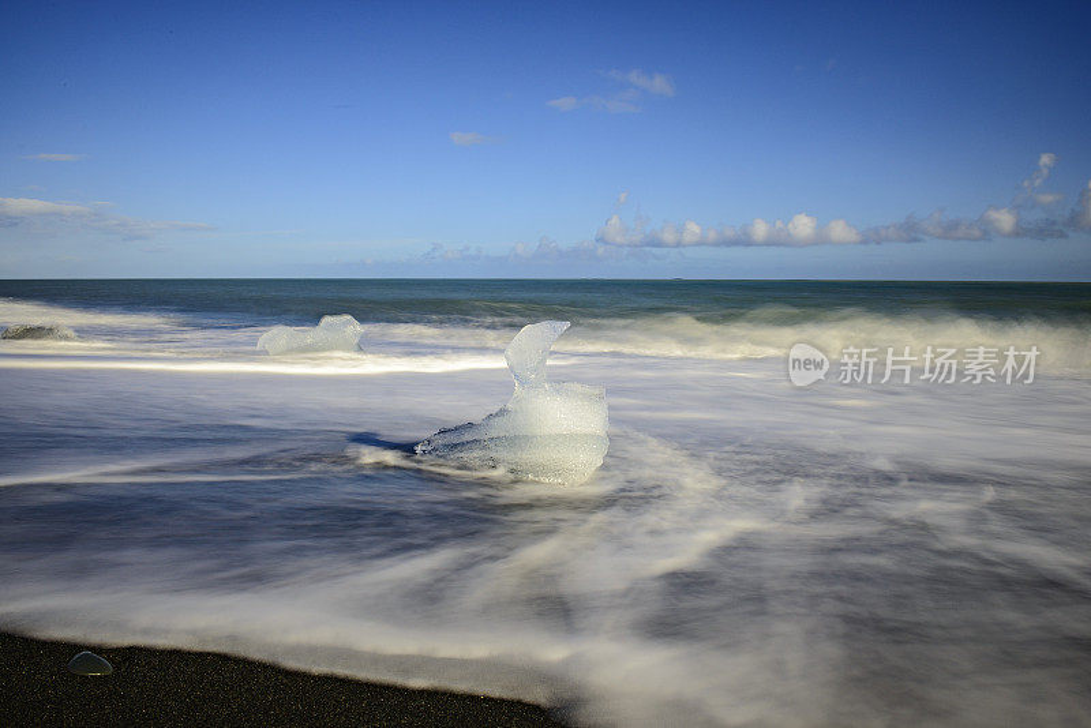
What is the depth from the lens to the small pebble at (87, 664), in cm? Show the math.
Edge pixels: (67, 663), (113, 668)
Real size parallel to the image plane ≈ 9.1 cm
Size in the image = sqrt((113 - 67)^2 + (668 - 663)^2) = 46 px
Focal length ≈ 710 px
Depth = focal length * real size / size in the image = 710 * 9.1 / 46 = 140.5 cm
